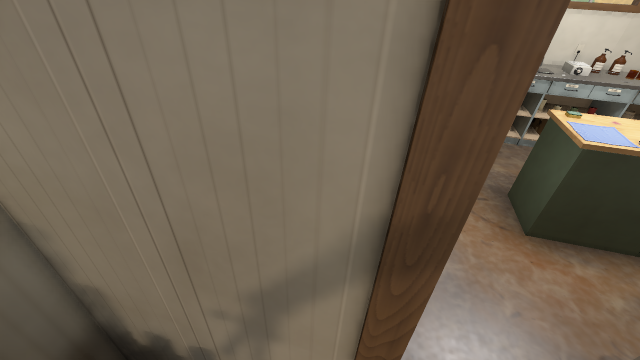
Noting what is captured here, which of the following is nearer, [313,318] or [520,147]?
[313,318]

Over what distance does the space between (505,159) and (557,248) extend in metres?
1.416

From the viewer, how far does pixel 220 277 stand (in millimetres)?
562

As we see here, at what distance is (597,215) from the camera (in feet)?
7.338

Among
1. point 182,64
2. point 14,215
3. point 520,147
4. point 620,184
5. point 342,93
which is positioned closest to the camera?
point 342,93

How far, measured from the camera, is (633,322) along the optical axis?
6.233 ft

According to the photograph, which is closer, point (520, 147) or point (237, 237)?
point (237, 237)

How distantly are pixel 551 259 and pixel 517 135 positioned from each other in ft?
6.758

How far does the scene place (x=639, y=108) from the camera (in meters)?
3.739

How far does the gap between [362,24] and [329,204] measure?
0.216 m

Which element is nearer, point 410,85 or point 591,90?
point 410,85

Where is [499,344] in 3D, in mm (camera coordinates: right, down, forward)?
(1083, 992, 1751)

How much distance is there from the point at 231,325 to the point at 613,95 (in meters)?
4.446

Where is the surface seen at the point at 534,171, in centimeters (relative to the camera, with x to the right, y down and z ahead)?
(187.2, -7.4, 253.3)

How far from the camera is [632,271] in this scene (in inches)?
87.98

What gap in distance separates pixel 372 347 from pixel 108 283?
2.092 feet

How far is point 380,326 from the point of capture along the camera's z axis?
49.2cm

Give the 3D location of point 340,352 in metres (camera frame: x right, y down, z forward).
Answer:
(0.044, 0.368, 0.619)

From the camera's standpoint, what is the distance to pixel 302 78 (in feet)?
0.976

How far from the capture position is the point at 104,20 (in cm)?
31.4

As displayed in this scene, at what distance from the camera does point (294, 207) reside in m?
0.406

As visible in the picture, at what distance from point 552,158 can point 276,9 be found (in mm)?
2784

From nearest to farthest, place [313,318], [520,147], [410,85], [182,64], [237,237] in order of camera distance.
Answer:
[410,85] < [182,64] < [237,237] < [313,318] < [520,147]
